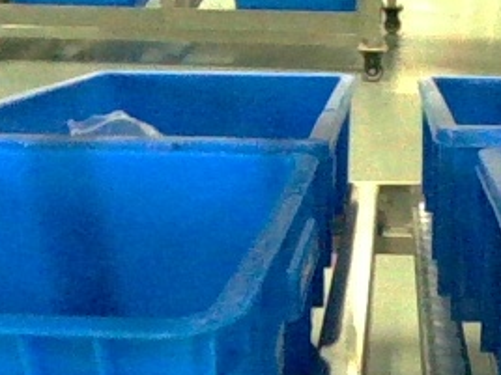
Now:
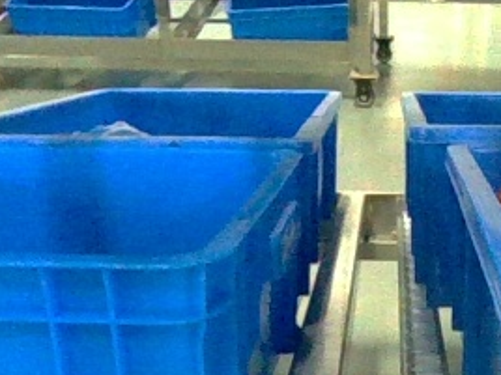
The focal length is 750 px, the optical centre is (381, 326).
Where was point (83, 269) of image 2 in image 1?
[69, 337]
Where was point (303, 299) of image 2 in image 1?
[318, 311]
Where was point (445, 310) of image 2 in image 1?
[473, 326]
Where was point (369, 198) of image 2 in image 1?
[382, 188]
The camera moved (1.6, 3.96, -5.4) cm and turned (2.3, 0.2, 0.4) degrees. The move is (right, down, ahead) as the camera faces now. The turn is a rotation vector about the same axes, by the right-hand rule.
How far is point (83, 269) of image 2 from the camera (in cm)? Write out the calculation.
Match in image 1: (69, 337)
Lens distortion: small
With the camera's turn undone = (69, 337) rotated by (-2.3, -0.2, -0.4) degrees = (66, 369)
Shift in y = 369 - 269 = 100 px
Pixels from centre = 369 - 326 = 43 px
Depth = (focal length * move down - pixels from centre * move ahead) / shift = (750 * 3.96 - 43 * (-5.4)) / 100 = (2970 - (-232.2)) / 100 = 3202.2 / 100 = 32.0 cm
